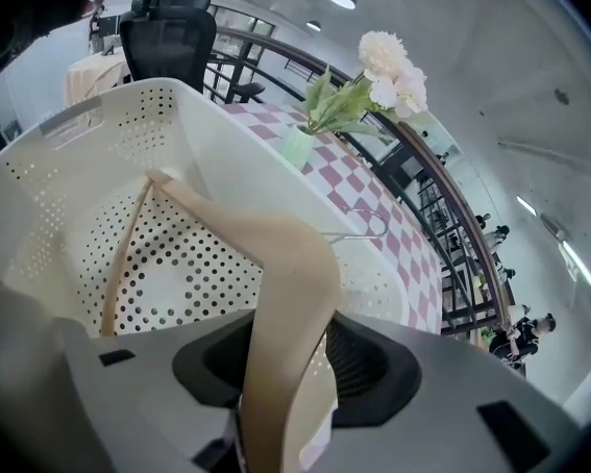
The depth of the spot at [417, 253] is 489 mm.
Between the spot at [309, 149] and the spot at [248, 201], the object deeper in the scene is the spot at [309, 149].
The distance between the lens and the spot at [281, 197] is 135 mm.
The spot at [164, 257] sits 159 mm from the camera.
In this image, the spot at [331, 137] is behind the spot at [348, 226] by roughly 466 mm.
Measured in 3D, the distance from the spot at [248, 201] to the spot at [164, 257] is 129 mm.
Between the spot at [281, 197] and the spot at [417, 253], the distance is 585 mm.
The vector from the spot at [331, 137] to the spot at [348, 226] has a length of 631 mm.
